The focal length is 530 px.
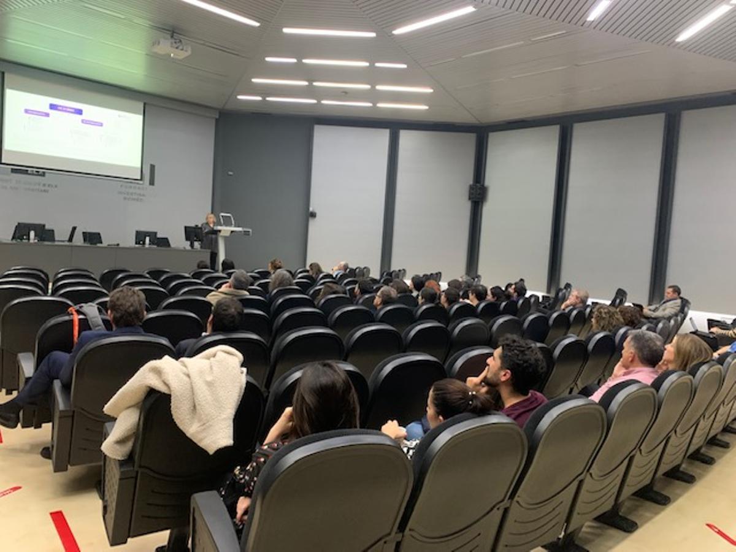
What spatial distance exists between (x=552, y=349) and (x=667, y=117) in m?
9.74

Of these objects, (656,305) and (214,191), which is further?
(214,191)

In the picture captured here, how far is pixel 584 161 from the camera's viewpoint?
42.1 feet

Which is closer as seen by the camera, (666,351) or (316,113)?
(666,351)

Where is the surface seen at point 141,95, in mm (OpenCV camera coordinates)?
(-5548, -4419, 13109)

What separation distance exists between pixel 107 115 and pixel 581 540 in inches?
525

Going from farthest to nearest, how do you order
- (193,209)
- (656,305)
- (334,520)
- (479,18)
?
(193,209), (656,305), (479,18), (334,520)

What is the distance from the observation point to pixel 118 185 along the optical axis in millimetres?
12930

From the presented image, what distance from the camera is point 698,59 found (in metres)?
8.45

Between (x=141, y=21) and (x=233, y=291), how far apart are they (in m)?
5.89

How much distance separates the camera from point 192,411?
70.7 inches

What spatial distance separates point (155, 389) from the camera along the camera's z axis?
6.15 feet

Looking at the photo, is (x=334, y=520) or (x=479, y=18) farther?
(x=479, y=18)

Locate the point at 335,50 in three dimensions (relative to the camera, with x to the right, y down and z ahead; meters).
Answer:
(-0.58, -4.01, 9.50)

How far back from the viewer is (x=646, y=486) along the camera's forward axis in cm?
331

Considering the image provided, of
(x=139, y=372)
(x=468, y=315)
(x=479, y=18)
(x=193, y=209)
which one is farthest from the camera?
(x=193, y=209)

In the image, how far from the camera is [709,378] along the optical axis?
118 inches

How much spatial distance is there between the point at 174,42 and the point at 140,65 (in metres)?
2.36

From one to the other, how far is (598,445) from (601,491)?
441mm

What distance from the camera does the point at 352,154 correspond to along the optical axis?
49.7 feet

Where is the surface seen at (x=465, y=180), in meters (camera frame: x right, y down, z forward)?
(2.77, -2.72, 15.12)

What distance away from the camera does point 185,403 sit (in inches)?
70.2

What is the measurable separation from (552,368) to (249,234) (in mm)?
10839
